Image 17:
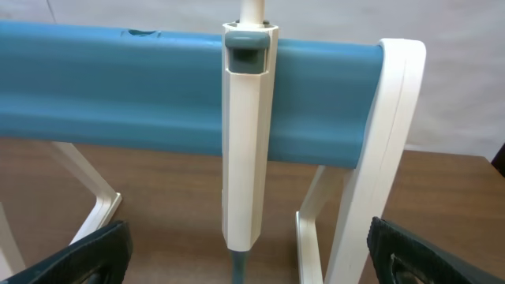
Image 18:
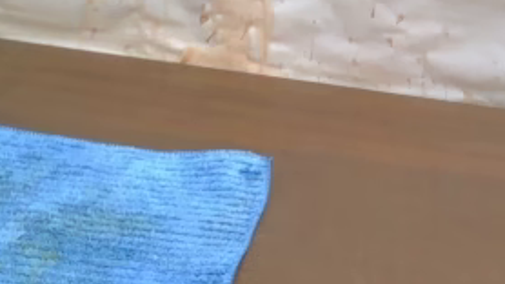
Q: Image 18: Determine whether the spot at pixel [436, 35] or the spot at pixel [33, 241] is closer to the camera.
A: spot at pixel [33, 241]
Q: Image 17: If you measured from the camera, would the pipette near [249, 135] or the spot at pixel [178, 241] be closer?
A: pipette near [249, 135]
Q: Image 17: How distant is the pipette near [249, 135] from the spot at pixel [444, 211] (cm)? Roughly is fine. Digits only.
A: 42
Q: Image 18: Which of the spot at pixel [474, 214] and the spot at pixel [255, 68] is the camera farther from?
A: spot at pixel [255, 68]
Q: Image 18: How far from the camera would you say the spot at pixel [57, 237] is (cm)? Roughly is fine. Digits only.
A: 39
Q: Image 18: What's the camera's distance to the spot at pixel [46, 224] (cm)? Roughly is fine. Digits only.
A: 40
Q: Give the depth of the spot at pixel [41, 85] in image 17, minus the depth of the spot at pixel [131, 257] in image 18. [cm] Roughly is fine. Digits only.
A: -21
